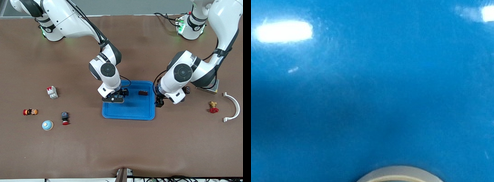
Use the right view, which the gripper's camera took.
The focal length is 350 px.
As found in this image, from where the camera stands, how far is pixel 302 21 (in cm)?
17.6

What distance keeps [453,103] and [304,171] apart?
3.26 inches

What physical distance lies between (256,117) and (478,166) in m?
0.114

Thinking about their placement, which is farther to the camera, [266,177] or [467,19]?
[266,177]

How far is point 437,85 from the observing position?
0.547 feet

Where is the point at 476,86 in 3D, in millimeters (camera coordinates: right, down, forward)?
(49, -2, 163)

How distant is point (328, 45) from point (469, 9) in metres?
0.070

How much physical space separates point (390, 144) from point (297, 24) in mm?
75

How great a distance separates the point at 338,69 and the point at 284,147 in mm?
49

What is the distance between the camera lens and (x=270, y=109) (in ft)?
0.605

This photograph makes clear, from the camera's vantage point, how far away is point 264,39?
0.592 ft

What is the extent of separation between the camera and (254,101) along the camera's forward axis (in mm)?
185

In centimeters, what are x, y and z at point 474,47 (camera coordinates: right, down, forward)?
(4.8, -2.0, 16.1)

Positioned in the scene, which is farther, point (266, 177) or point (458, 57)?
point (266, 177)

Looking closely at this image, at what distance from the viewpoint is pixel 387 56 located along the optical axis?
6.69 inches

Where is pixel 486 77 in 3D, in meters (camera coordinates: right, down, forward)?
(0.054, -0.007, 0.161)

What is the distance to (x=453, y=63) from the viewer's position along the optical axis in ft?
0.538

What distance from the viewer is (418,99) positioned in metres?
0.169

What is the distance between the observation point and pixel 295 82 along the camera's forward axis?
18.0cm
